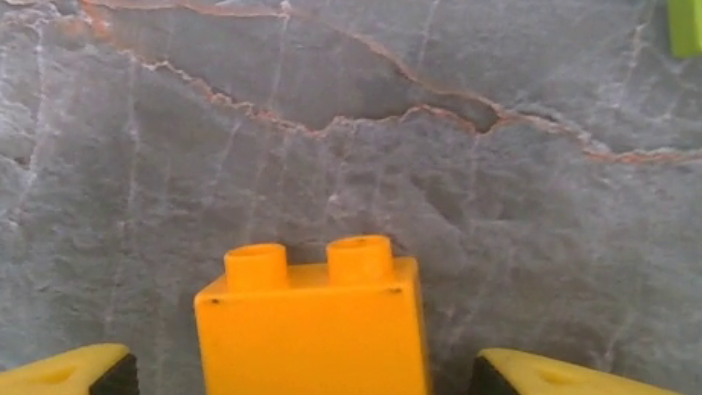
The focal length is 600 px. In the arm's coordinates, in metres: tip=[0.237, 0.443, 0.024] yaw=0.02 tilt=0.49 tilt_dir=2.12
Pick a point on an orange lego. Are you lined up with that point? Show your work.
Orange lego: pixel (314, 389)
Going straight down, the gripper lands at: (307, 371)
Offset right in the image ~ 0.004 m
Offset up in the image ~ 0.002 m
Image right, in the arm's axes = (cos(yaw), sin(yaw)) = (cos(0.02), sin(0.02)) = (1.000, 0.020)
Image up, in the arm's axes = (-sin(yaw), cos(yaw)) = (-0.020, 1.000)
Move = offset right * image right + offset up * image up = 0.004 * (1.000, 0.020) + 0.002 * (-0.020, 1.000) = (0.004, 0.002) m
Target = tip + move = (0.237, 0.443) + (0.004, 0.002) = (0.241, 0.445) m
Distance to move = sqrt(0.004**2 + 0.002**2) = 0.004 m
Lined up (within 0.02 m)? 0.004 < 0.02, so yes
